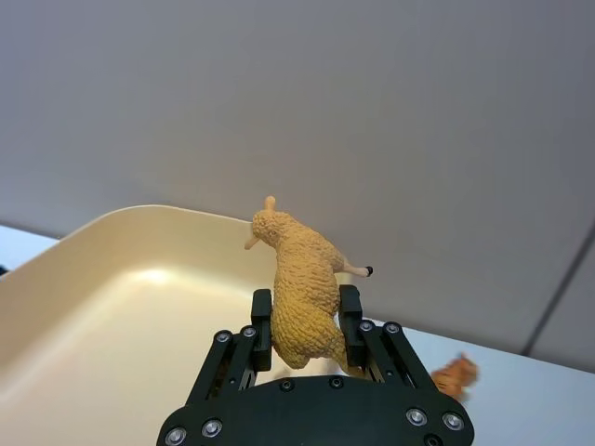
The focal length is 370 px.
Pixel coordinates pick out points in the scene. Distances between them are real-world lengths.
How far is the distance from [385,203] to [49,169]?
37.3 cm

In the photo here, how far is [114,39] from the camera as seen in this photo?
1.042 ft

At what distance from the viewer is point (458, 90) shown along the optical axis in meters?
0.266

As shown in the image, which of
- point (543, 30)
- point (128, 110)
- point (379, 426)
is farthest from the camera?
point (128, 110)

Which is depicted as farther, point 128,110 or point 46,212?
point 46,212

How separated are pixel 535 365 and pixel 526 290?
3.21 inches

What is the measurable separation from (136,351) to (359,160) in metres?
0.254

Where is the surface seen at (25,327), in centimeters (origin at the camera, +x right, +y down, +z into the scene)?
(-22.0, 8.4, 29.1)

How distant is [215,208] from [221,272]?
68 mm

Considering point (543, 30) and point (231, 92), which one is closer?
point (543, 30)

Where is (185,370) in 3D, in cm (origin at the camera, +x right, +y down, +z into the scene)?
(-9.6, 12.4, 30.5)

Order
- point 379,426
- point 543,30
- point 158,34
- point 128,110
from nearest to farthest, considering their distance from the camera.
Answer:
point 379,426
point 543,30
point 158,34
point 128,110

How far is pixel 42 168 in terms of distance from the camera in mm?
414

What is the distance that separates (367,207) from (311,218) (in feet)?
0.180

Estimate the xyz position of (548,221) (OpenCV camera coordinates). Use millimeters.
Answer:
(201, -1, 291)

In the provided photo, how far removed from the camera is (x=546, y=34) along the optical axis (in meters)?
0.238

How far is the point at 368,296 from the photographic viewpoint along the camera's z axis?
1.235 ft

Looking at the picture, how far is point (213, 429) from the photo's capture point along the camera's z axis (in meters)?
0.102

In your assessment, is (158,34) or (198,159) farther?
(198,159)

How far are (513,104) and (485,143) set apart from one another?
0.032 m

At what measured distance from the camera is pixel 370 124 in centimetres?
29.4

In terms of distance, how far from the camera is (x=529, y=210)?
11.47 inches

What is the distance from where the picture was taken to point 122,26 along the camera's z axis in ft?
1.018
